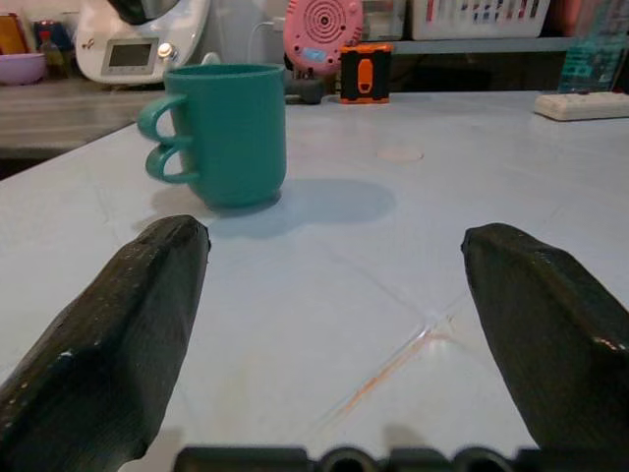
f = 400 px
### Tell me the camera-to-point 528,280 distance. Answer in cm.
Around 7.3 cm.

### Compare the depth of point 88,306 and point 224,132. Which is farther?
Point 224,132.

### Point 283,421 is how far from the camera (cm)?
Around 14.2 cm.

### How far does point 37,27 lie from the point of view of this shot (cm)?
Around 104.5 cm.

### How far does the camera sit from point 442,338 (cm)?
Around 17.4 cm.

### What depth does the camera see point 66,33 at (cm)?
Around 107.3 cm.

